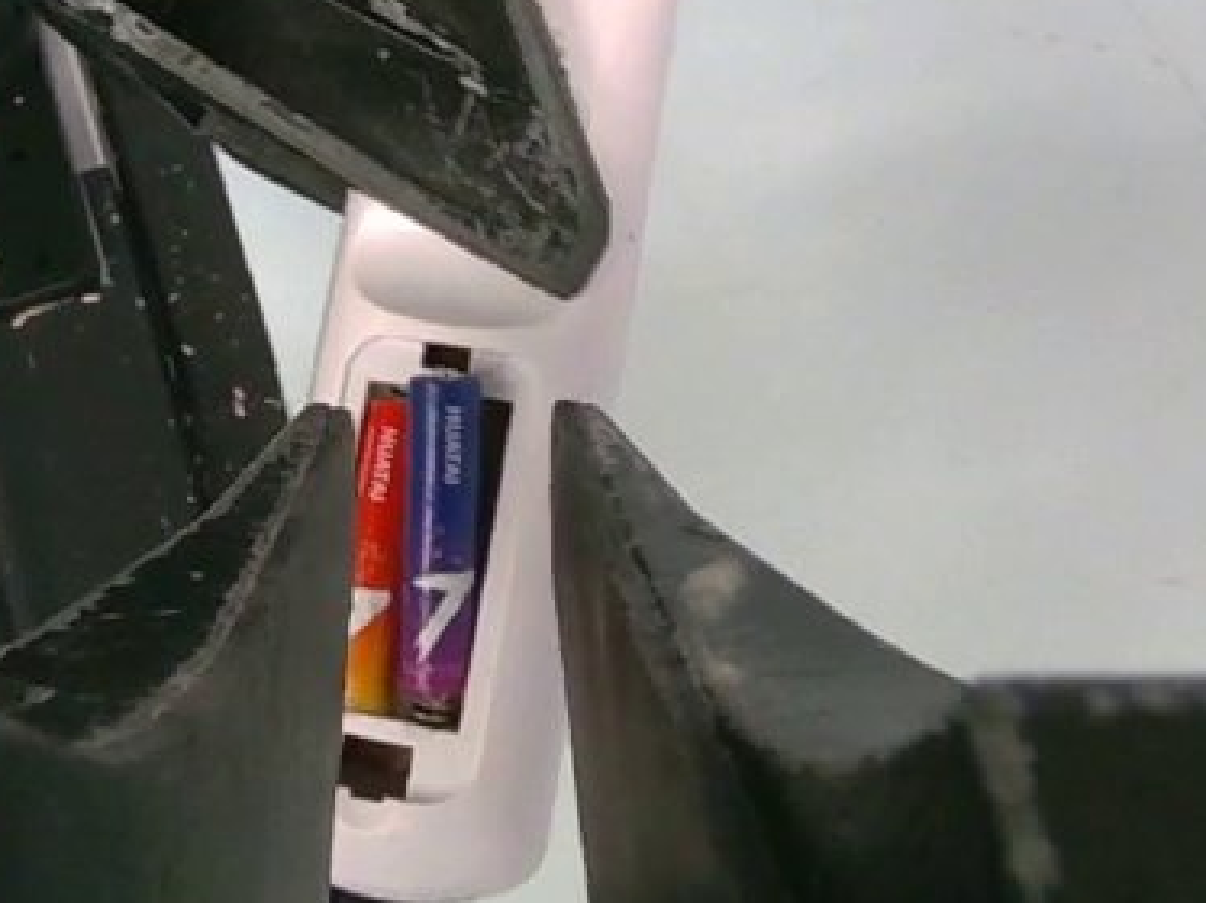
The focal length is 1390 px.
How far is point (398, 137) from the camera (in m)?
0.20
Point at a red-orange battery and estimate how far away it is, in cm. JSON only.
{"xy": [382, 669], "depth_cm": 19.4}
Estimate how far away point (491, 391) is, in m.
0.20
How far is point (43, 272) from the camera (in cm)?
42.5
